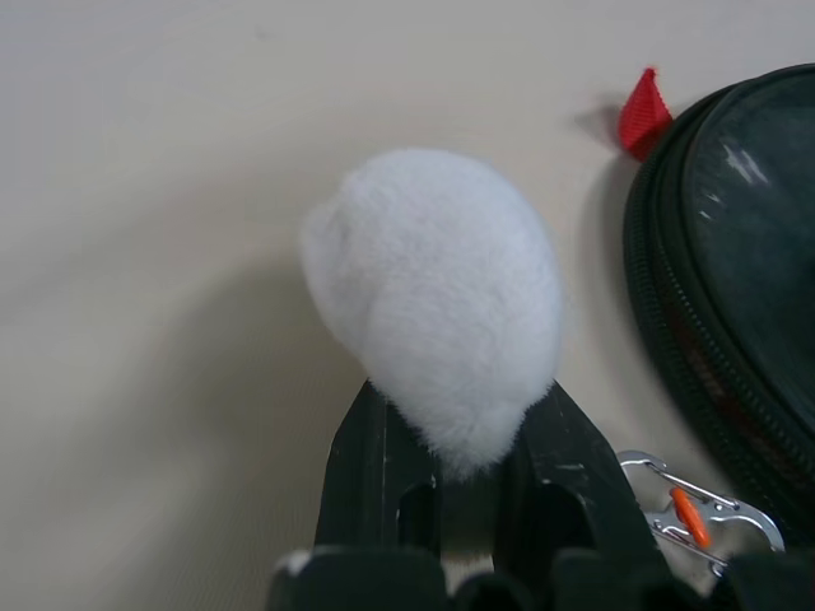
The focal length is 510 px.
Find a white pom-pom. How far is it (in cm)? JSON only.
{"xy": [431, 266], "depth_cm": 6.6}
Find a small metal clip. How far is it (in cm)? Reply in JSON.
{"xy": [715, 508], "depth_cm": 10.7}
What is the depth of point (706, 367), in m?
0.12
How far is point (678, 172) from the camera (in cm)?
13.9
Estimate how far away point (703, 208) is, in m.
0.14
